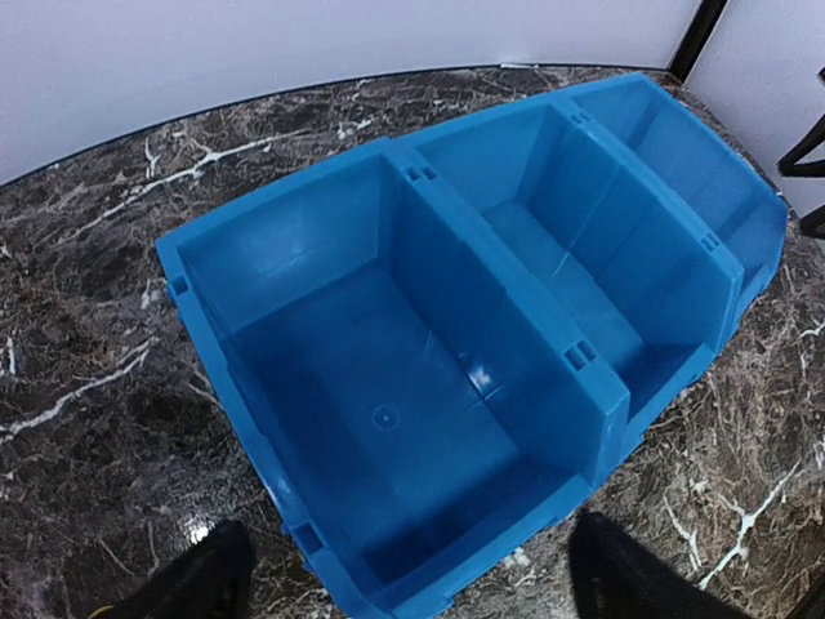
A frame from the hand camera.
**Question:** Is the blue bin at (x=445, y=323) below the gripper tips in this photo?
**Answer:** No.

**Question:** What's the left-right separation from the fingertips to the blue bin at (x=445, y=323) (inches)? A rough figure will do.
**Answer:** Approximately 1 inch to the right.

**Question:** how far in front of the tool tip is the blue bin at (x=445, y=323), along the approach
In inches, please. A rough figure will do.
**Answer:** About 8 inches.

